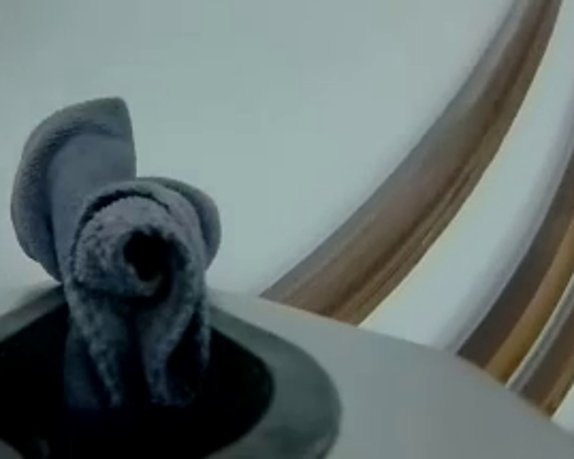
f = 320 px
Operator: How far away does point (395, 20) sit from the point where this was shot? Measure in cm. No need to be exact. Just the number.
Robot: 38
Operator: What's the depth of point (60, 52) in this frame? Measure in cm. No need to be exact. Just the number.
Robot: 24
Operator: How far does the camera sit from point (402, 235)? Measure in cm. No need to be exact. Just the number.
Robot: 29
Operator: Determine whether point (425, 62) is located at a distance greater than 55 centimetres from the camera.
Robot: No.
